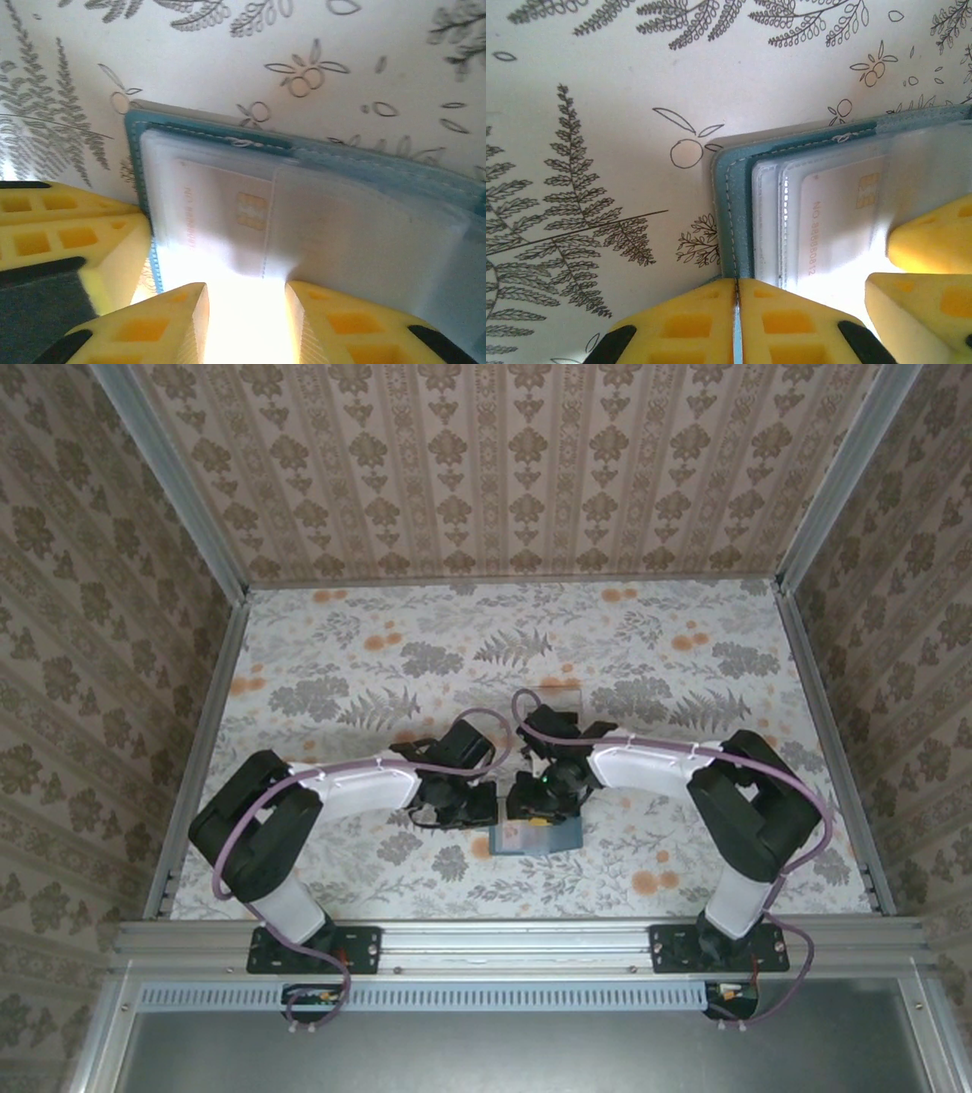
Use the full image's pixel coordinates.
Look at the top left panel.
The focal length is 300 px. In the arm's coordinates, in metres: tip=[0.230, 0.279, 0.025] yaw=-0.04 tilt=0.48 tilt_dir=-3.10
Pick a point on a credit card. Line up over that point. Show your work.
Credit card: at (220, 212)
Where the gripper would land: (261, 274)
Offset right in the image ≈ -0.015 m
Offset up in the image ≈ 0.020 m
Image right, in the arm's axes = (cos(yaw), sin(yaw)) = (cos(-0.04), sin(-0.04)) = (0.999, -0.040)
Image up, in the arm's axes = (-sin(yaw), cos(yaw)) = (0.040, 0.999)
Move = offset right × image right + offset up × image up = -0.015 × (0.999, -0.040) + 0.020 × (0.040, 0.999) = (-0.014, 0.021) m
New position = tip + move = (0.230, 0.279) + (-0.014, 0.021) = (0.216, 0.300) m
Distance to move = √((-0.014)² + 0.021²) = 0.025 m
Already lined up (within 0.02 m)? 0.025 ≥ 0.02, so no
